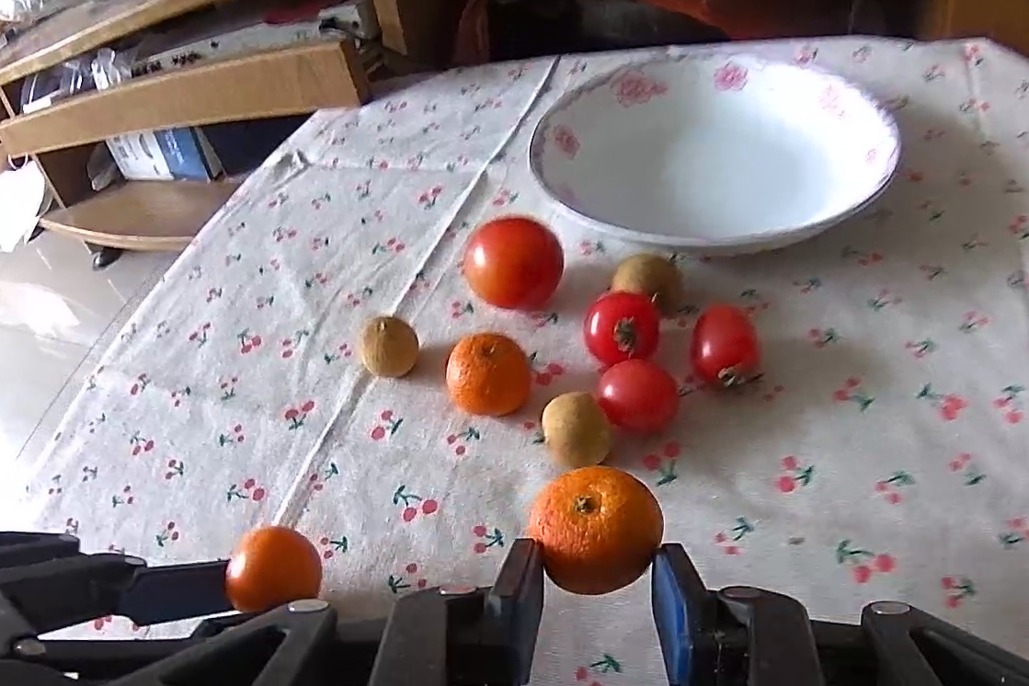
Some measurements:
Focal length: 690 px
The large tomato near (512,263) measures 0.04 meters across.
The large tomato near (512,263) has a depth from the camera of 0.28 meters.
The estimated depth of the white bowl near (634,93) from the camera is 0.37 meters.
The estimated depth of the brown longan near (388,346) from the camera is 0.28 meters.
